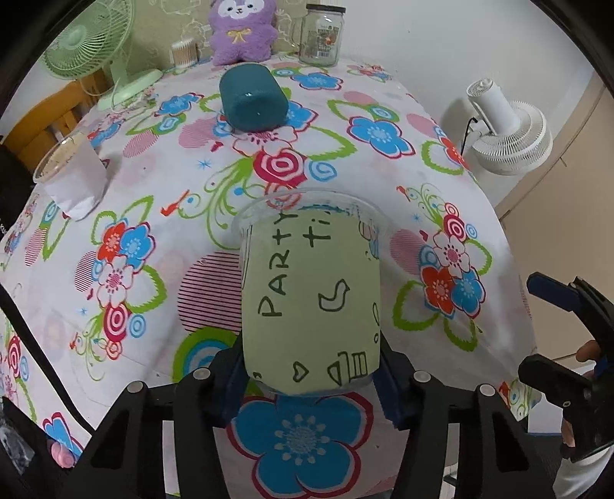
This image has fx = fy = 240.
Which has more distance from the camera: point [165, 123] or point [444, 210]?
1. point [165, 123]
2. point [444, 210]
1. point [165, 123]
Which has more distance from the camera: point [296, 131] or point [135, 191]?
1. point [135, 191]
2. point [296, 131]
2. point [296, 131]
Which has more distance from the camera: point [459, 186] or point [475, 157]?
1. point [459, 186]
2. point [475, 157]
2. point [475, 157]
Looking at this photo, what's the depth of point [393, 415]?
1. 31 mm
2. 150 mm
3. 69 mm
3. 69 mm
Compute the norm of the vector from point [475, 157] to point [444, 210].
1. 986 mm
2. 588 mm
2. 588 mm
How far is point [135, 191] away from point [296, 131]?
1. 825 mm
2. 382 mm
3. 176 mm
3. 176 mm
